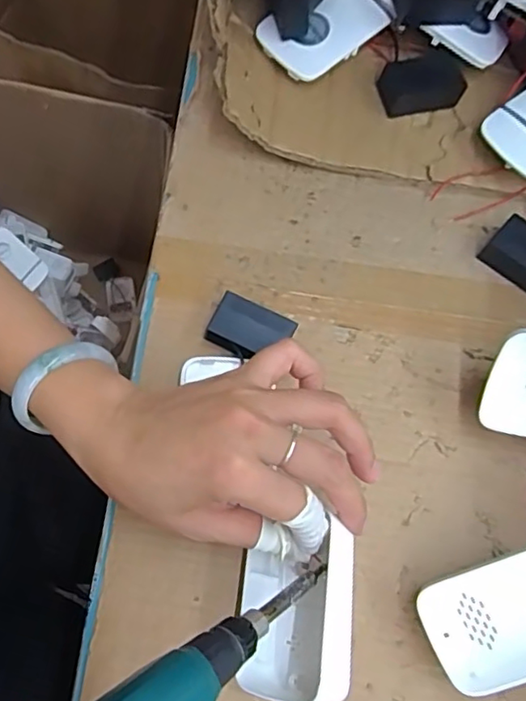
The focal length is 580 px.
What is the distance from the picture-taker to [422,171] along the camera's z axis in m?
0.433

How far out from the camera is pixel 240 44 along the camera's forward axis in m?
0.427

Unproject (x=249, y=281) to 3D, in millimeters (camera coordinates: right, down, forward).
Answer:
(-12, -41, 388)

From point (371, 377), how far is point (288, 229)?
0.371 feet

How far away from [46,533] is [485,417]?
35.5 cm

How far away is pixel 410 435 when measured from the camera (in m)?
0.366

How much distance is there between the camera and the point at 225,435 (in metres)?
0.252

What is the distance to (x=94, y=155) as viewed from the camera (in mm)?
988

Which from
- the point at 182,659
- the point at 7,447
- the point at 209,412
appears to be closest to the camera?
the point at 182,659

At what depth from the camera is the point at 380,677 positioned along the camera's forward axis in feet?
1.013

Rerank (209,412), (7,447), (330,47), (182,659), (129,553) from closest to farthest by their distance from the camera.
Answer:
(182,659) → (209,412) → (129,553) → (330,47) → (7,447)

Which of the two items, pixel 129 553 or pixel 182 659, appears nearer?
pixel 182 659

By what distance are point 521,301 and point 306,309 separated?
0.137 m

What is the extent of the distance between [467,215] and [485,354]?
0.321ft

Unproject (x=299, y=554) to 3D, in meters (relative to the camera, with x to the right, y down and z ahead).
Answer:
(0.018, 0.108, 0.296)

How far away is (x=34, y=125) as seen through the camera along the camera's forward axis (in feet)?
3.111

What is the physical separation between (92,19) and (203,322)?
109.1 centimetres

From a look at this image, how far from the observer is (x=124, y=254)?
1217mm

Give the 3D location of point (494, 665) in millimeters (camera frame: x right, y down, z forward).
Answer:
(122, 171, 313)

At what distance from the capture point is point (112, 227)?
1151 mm

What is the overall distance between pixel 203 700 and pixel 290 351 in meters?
0.166

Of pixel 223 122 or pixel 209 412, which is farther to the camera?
pixel 223 122

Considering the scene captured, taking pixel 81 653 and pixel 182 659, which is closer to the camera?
pixel 182 659
